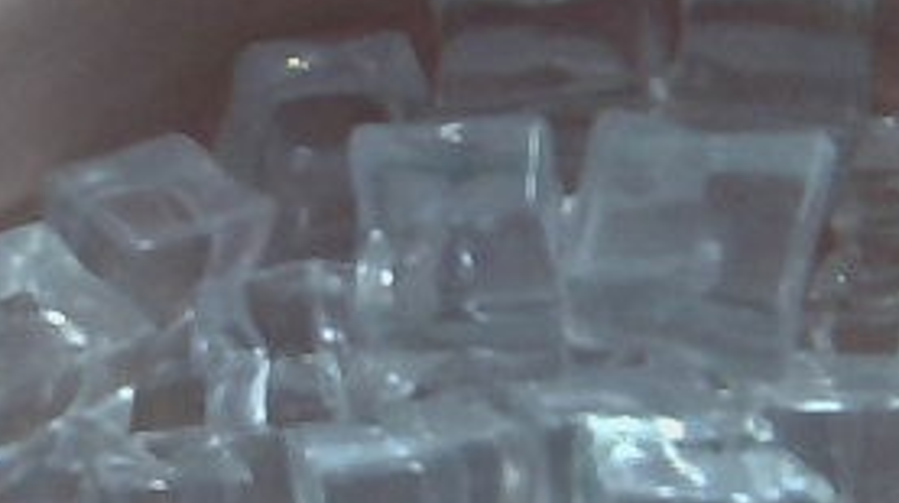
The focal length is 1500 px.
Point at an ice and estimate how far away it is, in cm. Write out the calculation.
Location: (692, 241)
Endpoints: (577, 206), (808, 257)
Span in the image = sqrt((808 - 577)**2 + (257 - 206)**2) = 237 px
True span ~ 2.5 cm
Distance = focal length * true span / span in the image = 1500 * 2.5 / 237 = 15.8 cm
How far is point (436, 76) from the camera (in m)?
0.17
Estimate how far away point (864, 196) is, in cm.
17.2
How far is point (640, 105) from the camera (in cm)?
16.1
